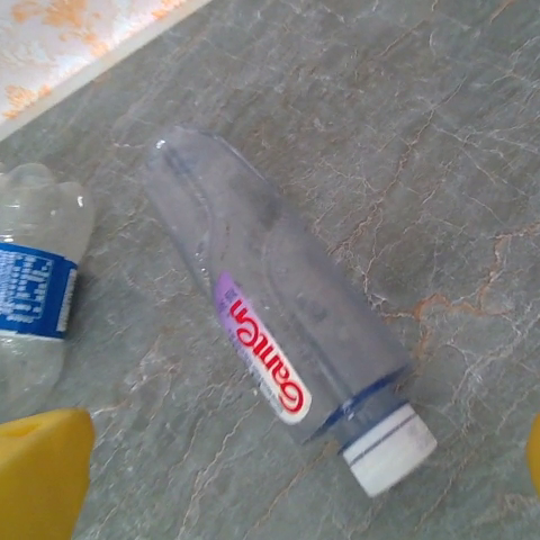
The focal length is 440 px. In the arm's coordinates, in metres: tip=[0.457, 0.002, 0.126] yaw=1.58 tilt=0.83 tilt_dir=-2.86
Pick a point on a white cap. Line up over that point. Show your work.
White cap: pixel (390, 450)
Going straight down, the gripper lands at: (366, 427)
Offset right in the image ~ 0.008 m
Offset up in the image ~ -0.007 m
Image right, in the arm's axes = (cos(yaw), sin(yaw)) = (cos(1.58), sin(1.58)) = (-0.009, 1.000)
Image up, in the arm's axes = (-sin(yaw), cos(yaw)) = (-1.000, -0.009)
Move = offset right * image right + offset up * image up = 0.008 * (-0.009, 1.000) + (-0.007) * (-1.000, -0.009) = (0.007, 0.008) m
Goal = tip + move = (0.457, 0.002) + (0.007, 0.008) = (0.464, 0.010) m
Length of the move = sqrt(0.007**2 + 0.008**2) = 0.011 m
Lined up to begin with (within 0.02 m)? 0.011 < 0.02, so yes
